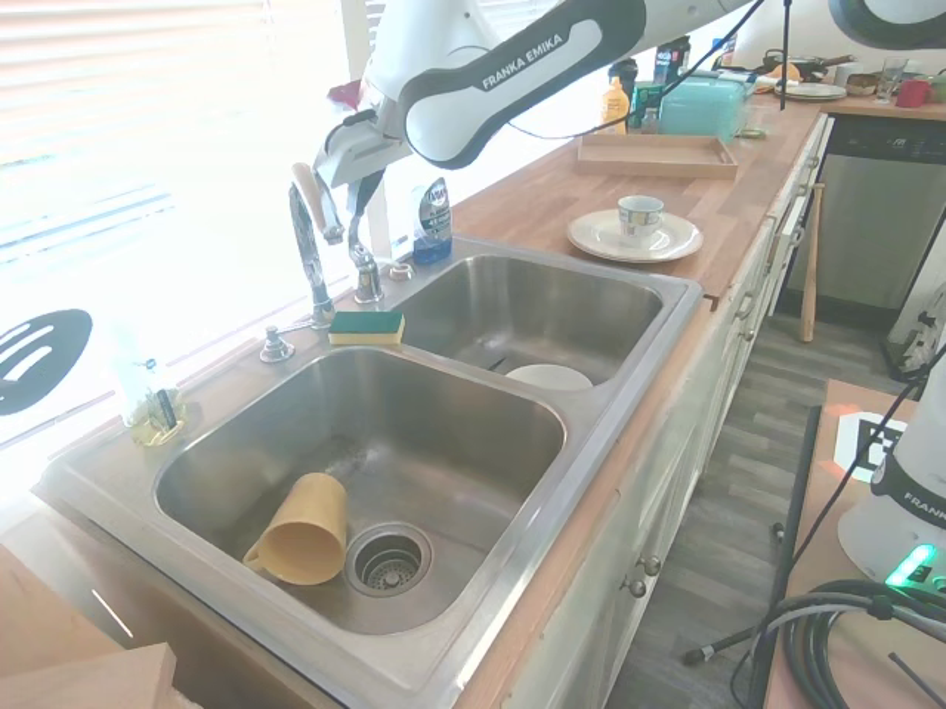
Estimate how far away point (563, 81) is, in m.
0.528
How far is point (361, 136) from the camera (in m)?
0.689
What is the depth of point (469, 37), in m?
0.619
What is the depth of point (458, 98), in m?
0.558
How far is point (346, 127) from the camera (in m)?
0.671
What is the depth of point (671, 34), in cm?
52.0
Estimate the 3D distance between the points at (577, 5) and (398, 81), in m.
0.239
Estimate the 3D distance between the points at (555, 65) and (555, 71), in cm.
0.5
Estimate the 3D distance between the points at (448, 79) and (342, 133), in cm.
17.4
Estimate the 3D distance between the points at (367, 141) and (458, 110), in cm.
18.0
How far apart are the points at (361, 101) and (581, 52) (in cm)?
30.0
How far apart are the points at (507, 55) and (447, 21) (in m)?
0.122
